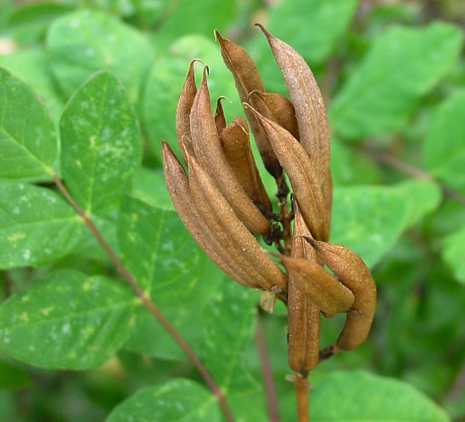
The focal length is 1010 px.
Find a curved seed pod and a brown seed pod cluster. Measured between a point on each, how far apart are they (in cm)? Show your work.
Curved seed pod: pixel (302, 310), depth: about 19.6 cm
Brown seed pod cluster: pixel (249, 207), depth: about 19.6 cm
Offset in the image plane: about 2.2 cm
Depth offset = 19.6 - 19.6 = 0.0 cm
Distance = sqrt(offset in the image plane^2 + depth offset^2) = sqrt(2.2^2 + 0.0^2) = 2.2 cm
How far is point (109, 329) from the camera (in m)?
0.247
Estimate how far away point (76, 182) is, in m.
0.242
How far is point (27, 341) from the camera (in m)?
0.231
